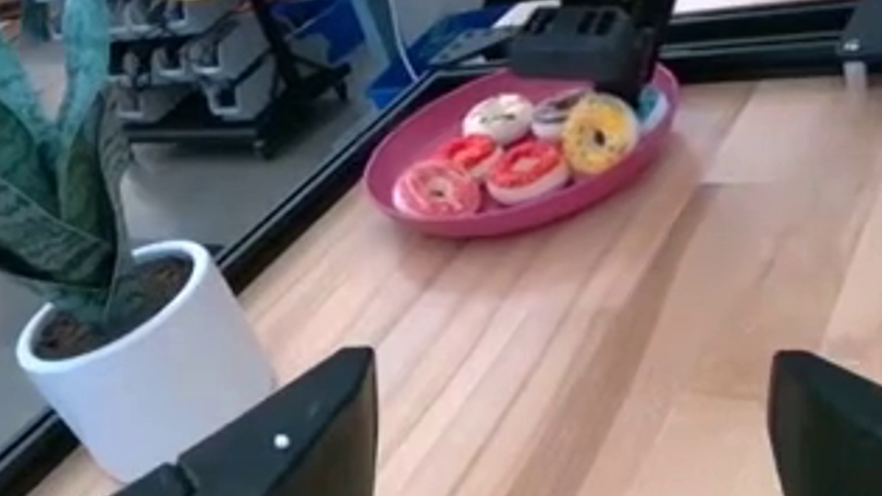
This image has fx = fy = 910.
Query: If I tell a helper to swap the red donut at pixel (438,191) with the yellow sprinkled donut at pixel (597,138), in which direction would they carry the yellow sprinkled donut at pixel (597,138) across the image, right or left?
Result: Left.
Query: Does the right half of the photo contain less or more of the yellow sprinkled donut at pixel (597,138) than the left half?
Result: More.
